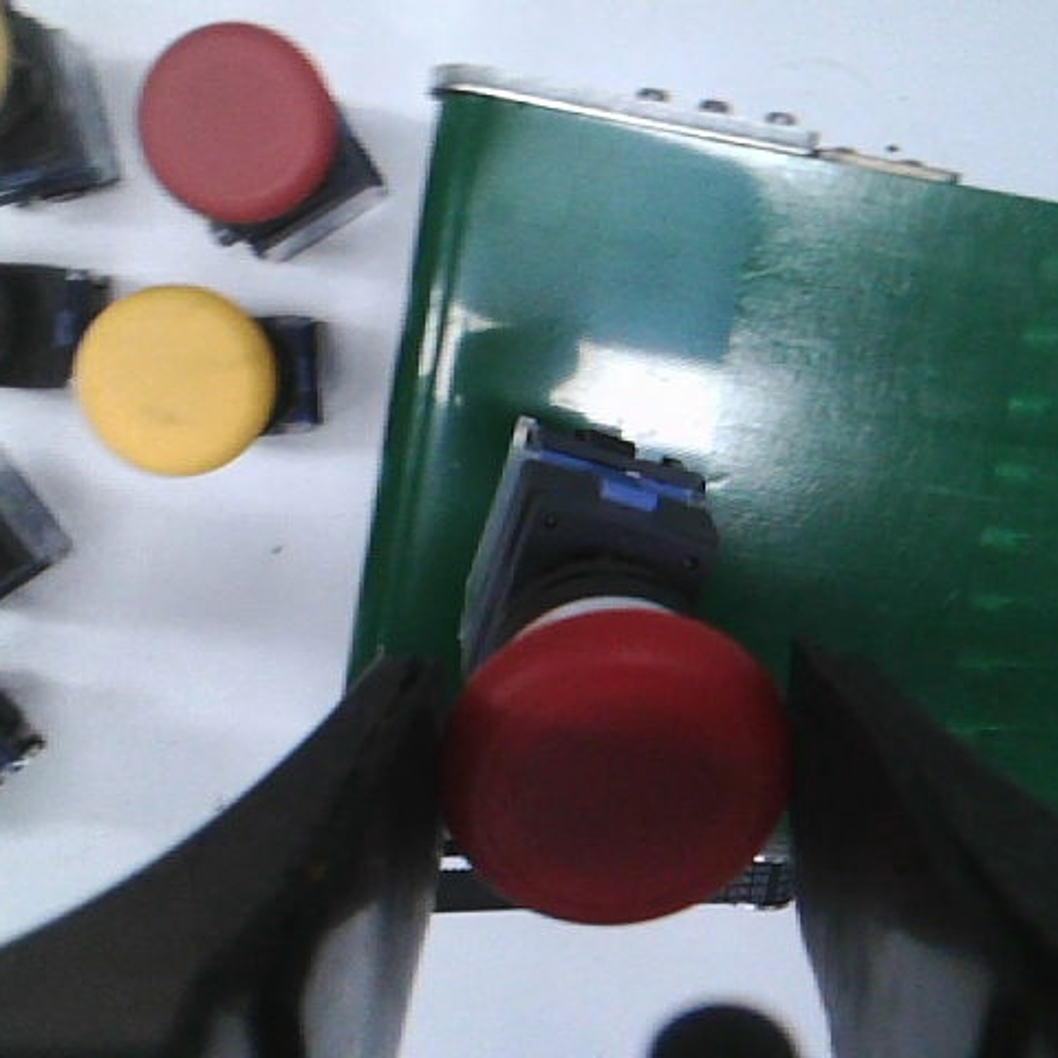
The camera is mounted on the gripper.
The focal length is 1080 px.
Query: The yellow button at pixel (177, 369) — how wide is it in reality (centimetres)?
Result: 3.7 centimetres
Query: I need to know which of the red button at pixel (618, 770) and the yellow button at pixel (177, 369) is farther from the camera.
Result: The yellow button
